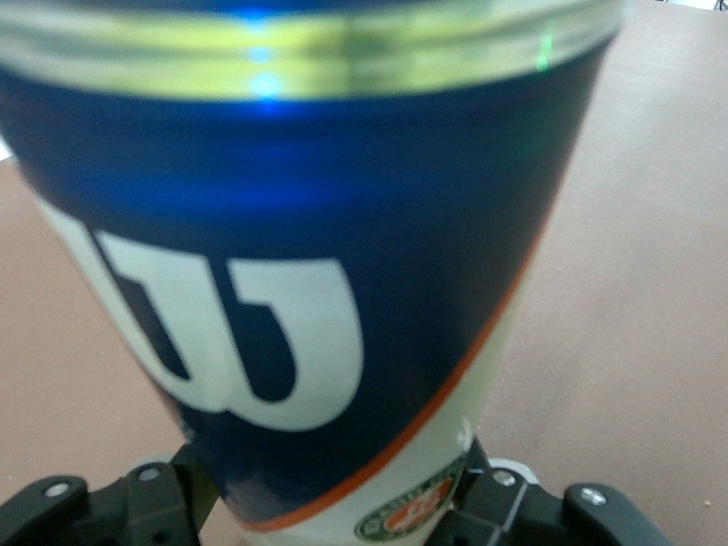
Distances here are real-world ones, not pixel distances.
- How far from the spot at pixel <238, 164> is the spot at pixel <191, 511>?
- About 10.2 centimeters.
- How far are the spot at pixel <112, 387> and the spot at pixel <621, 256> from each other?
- About 34.8 centimeters.
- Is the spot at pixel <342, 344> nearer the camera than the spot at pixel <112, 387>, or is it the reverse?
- The spot at pixel <342, 344>.
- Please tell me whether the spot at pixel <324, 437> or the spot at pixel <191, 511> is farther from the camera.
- The spot at pixel <191, 511>.
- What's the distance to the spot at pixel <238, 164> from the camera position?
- About 5.6 centimeters.
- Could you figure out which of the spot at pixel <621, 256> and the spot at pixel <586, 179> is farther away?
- The spot at pixel <586, 179>.
